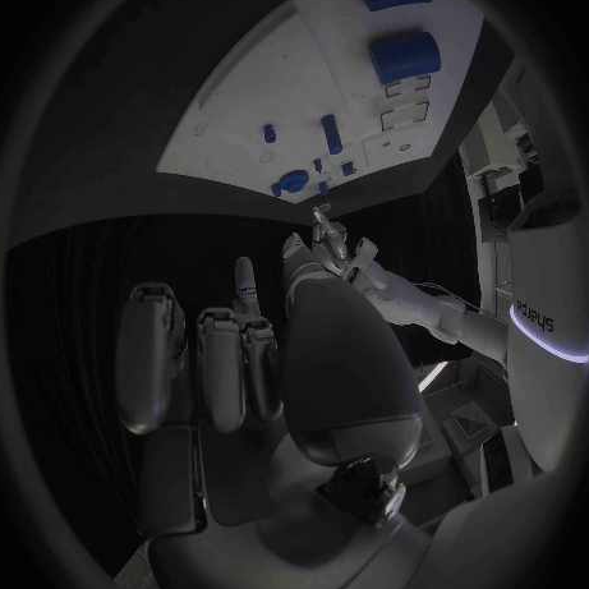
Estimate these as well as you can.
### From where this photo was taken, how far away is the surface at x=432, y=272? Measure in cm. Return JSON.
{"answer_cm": 112.6}

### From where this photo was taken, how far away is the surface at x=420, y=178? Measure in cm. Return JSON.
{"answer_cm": 42.2}

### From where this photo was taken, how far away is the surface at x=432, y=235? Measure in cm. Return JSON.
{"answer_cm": 108.1}

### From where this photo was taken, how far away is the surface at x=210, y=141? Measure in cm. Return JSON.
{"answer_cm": 16.1}

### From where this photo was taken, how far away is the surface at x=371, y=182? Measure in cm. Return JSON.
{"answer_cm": 43.3}

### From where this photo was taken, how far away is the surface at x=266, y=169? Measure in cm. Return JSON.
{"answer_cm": 26.7}

